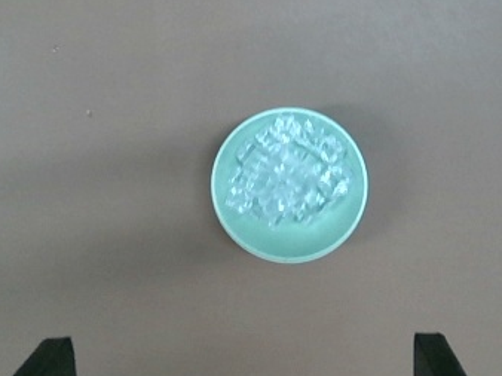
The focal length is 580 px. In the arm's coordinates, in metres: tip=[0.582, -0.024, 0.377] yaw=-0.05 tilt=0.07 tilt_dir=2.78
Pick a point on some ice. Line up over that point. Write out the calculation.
Ice: at (288, 177)
Going straight down, the gripper lands at: (292, 164)
Error right in the image: about -0.003 m
Error up in the image: about -0.011 m
Image right, in the arm's axes = (cos(yaw), sin(yaw)) = (cos(-0.05), sin(-0.05)) = (0.999, -0.050)
Image up, in the arm's axes = (-sin(yaw), cos(yaw)) = (0.050, 0.999)
Move = error right * image right + error up * image up = -0.003 * (0.999, -0.050) + (-0.011) * (0.050, 0.999) = (-0.004, -0.011) m
Target = tip + move = (0.582, -0.024) + (-0.004, -0.011) = (0.578, -0.035) m
Length of the move = sqrt((-0.004)^2 + (-0.011)^2) = 0.012 m
Lined up before the move (within 0.02 m)? 0.012 < 0.02, so yes
